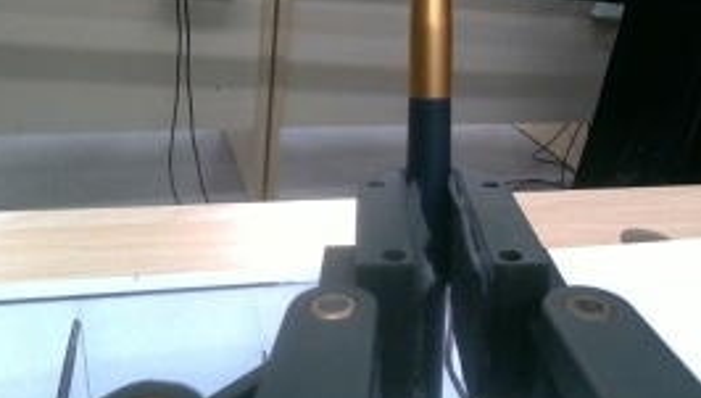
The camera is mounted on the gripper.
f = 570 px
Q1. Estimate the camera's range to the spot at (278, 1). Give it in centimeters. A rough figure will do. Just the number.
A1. 133

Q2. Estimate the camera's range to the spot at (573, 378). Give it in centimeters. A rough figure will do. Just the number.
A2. 6

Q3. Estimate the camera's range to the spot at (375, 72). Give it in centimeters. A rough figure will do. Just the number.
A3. 153

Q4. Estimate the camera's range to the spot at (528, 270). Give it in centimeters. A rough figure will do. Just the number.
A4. 7

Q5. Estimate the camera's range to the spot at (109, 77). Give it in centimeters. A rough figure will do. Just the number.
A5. 129

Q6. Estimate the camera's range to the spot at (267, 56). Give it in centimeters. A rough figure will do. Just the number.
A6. 139

